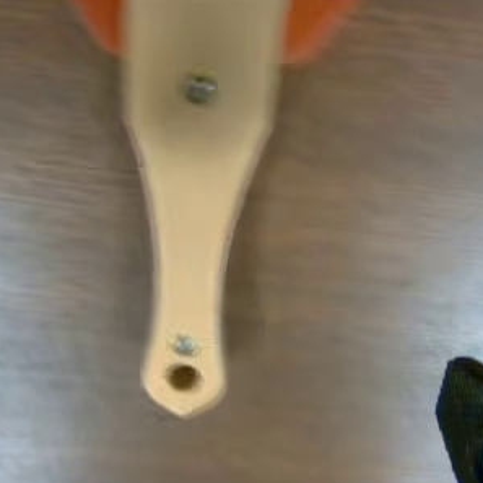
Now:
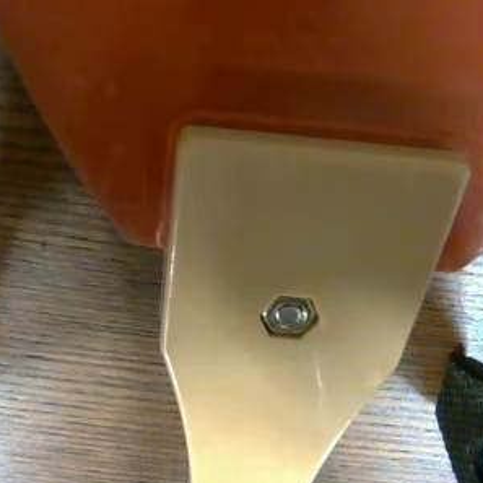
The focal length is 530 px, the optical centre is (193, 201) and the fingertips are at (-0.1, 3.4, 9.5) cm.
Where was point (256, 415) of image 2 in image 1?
[189, 158]
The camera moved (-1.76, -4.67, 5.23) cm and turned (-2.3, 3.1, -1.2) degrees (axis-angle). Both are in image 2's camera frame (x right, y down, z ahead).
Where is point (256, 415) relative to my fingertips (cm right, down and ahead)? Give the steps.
Same point in image 1: (189, 158)
Lens distortion: small
Corrected for the turn = (189, 158) rotated by (2.3, -3.1, 1.2) degrees = (161, 136)
Disparity in y = 136 - 415 = -279 px
Pixels from centre = 136 - 201 = -65 px
Depth = (focal length × move down - pixels from centre × move ahead) / disparity = (530 × (-4.67) - (-65) × 5.23) / (-279) = (-2475.1 - (-339.95)) / (-279) = -2135.15 / (-279) = 7.7 cm
Right of the camera = (x - centre x) × depth / focal length = (256 - 193) × 7.7 / 530 = 0.9 cm
Down from the camera = (y - centre y) × depth / focal length = (415 - 201) × 7.7 / 530 = 3.1 cm
From the fingertips = (right, down, depth) - fingertips = (0.9, 3.1, 7.7) - (-0.1, 3.4, 9.5) = (1.0, -0.3, -1.8) cm
Between the fingers? maybe
